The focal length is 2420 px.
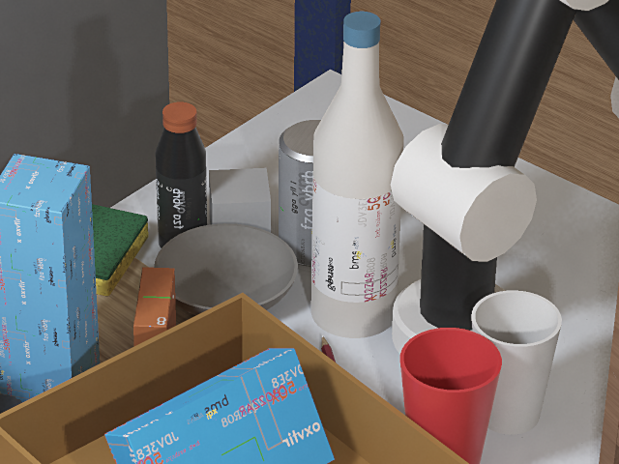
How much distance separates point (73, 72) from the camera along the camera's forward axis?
2.529 metres

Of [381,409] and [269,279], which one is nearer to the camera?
[381,409]

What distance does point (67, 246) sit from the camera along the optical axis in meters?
1.920

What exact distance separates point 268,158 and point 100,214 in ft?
0.662

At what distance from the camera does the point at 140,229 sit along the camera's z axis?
2198mm

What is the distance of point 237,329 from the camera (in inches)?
80.70

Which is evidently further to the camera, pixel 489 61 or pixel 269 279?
pixel 269 279

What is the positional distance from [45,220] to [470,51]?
2235mm

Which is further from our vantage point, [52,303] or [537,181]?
[537,181]

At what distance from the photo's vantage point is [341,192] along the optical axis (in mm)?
2023

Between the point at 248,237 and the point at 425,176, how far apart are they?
249 millimetres

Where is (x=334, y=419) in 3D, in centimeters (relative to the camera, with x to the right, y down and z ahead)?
(2.0, 15.4, 199.2)

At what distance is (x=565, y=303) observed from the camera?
2.156 metres

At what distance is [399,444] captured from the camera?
6.325ft

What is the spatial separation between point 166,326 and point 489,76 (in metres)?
0.339

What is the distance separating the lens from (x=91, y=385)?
195.9 centimetres

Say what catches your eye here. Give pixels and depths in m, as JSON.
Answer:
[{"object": "box", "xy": [45, 275], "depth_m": 1.934}]

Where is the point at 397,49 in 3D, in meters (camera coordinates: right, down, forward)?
(0.147, -0.307, 4.066)
